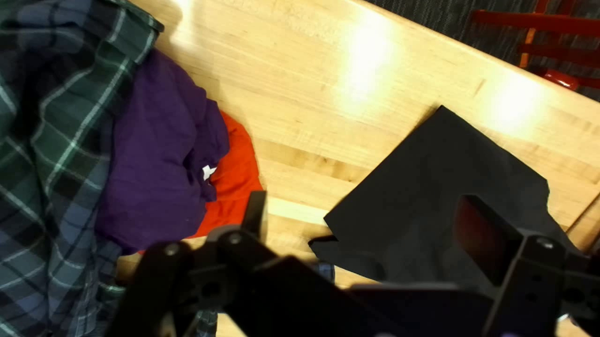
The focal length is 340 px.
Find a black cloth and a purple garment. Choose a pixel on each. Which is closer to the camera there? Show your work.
Black cloth: pixel (392, 244), depth ≈ 49.2 cm
Purple garment: pixel (169, 132), depth ≈ 31.0 cm
Compare the depths: 31.0 < 49.2
Closer: purple garment
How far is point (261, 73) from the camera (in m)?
0.381
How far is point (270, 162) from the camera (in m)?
0.438
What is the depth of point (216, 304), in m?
0.114
